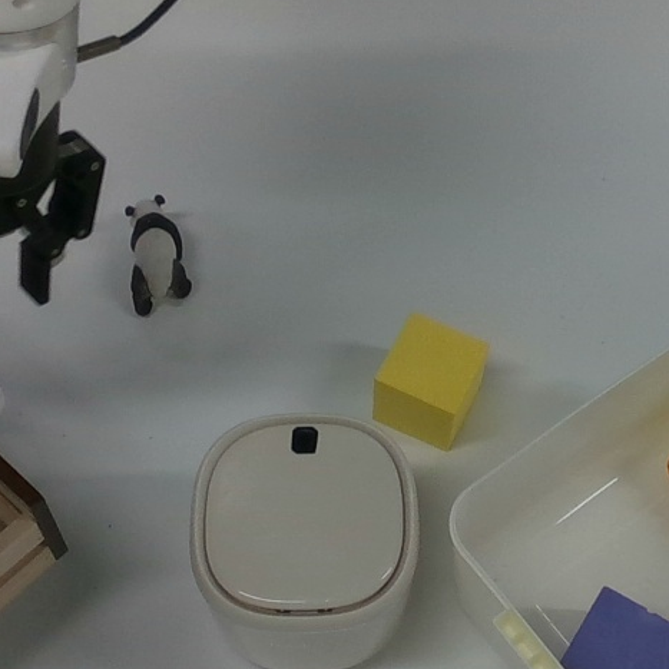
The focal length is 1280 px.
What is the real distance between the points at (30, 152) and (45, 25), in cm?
7.6
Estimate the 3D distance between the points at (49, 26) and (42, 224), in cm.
15.4
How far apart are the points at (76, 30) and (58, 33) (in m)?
0.019
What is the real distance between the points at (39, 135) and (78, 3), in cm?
7.0
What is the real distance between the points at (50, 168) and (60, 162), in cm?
4.9
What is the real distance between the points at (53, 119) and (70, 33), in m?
0.054
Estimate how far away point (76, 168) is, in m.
0.705
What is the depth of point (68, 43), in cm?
58.4
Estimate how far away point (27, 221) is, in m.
0.688
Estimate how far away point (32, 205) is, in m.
0.677
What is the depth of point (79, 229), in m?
0.733
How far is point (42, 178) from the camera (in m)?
0.642
